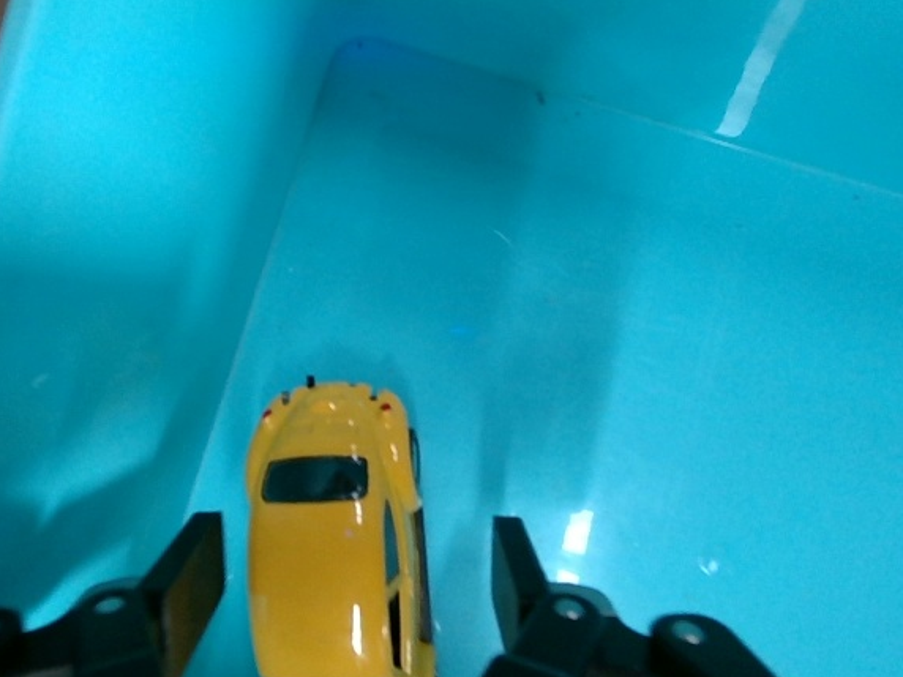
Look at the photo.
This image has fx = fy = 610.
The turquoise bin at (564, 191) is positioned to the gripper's right.
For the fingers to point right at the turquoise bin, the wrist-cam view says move up.
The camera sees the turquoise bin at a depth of 6.7 inches.
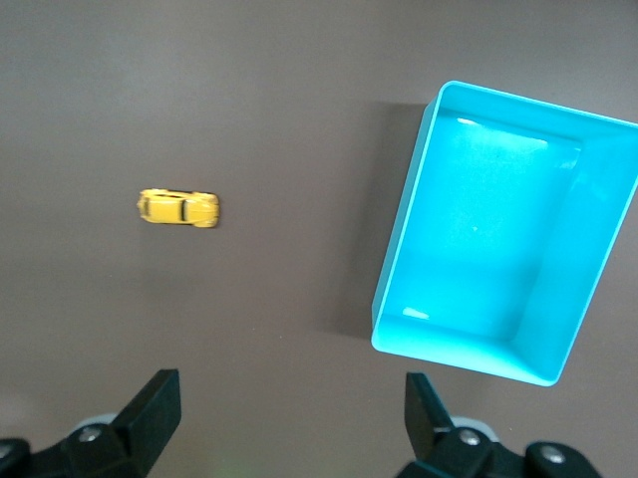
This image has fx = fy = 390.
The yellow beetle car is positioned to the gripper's left.
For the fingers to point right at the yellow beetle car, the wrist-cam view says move up.
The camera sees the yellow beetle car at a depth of 19.6 inches.
